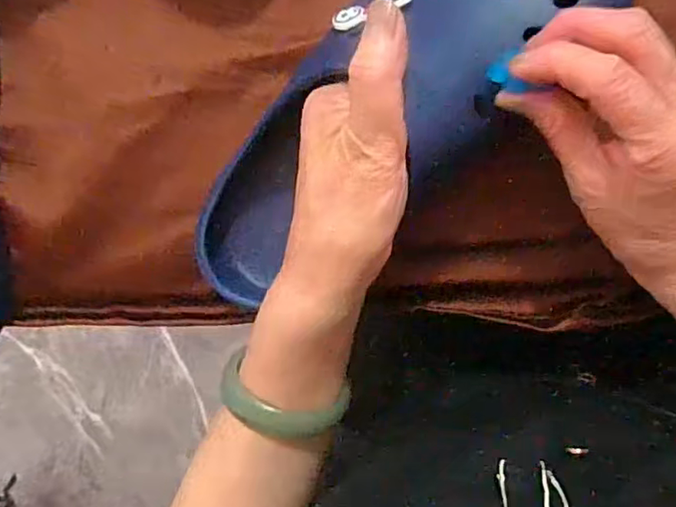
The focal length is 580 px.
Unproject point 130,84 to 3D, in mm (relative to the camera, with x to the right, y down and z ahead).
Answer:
(-116, -99, 378)

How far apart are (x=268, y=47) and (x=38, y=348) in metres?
0.925

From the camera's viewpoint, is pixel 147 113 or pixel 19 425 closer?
pixel 147 113

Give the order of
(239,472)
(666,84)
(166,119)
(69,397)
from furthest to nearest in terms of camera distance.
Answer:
(69,397), (166,119), (239,472), (666,84)

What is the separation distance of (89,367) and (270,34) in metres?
0.892

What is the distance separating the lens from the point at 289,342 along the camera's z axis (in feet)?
0.887

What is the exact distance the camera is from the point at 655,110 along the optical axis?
0.202 meters

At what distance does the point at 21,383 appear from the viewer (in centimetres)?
116.0

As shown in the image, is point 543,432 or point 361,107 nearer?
point 361,107

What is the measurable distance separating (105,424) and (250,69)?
933mm

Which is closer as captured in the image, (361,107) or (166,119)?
(361,107)

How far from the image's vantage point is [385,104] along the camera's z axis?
22.8cm

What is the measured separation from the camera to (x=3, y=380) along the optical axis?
1157mm

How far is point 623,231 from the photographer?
24.0cm

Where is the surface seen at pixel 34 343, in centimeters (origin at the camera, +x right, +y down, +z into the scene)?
(-49.9, 15.8, 110.9)

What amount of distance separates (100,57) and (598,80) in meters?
0.297

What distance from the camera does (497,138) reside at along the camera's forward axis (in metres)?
0.327

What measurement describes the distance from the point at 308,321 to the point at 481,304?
0.131 metres

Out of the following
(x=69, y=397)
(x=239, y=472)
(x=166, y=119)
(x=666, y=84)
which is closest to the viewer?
(x=666, y=84)

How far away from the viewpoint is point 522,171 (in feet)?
1.071

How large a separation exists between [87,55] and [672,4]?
0.340 metres

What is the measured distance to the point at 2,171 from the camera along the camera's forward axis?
0.400 m

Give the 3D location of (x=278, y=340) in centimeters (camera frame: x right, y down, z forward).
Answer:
(-2.4, 4.0, 27.2)
